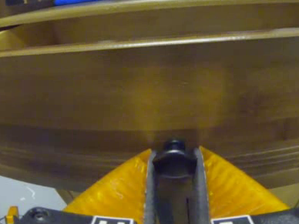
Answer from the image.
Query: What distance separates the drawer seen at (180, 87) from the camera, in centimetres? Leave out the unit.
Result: 13.6
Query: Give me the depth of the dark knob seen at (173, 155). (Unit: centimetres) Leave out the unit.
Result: 13.9
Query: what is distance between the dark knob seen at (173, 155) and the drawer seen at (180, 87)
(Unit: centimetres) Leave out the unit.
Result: 4.4
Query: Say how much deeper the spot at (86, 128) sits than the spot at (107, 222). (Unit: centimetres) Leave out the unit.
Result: 7.6
